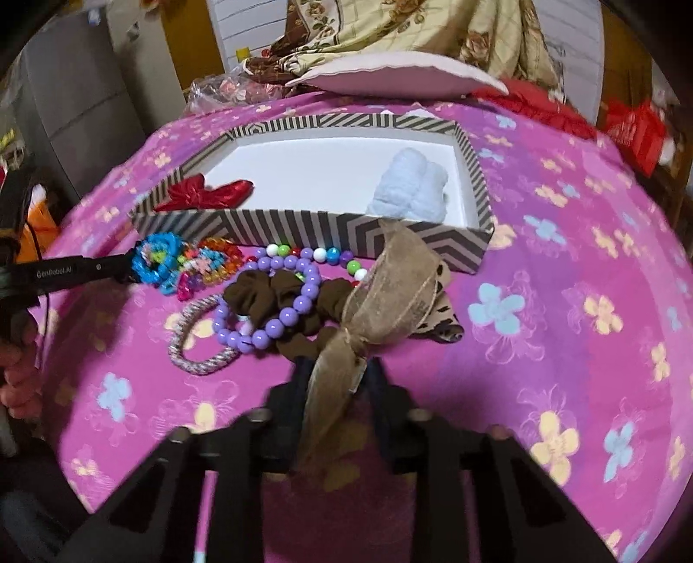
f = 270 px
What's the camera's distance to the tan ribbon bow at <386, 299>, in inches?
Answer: Its depth is about 4.3 in.
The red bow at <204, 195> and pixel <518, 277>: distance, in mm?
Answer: Close to 288 mm.
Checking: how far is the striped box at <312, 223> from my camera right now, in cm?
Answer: 16.4 cm from the camera.
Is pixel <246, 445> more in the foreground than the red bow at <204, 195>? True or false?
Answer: true
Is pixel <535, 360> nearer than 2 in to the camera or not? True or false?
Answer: false
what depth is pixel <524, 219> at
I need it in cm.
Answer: Estimated at 18.8 cm.
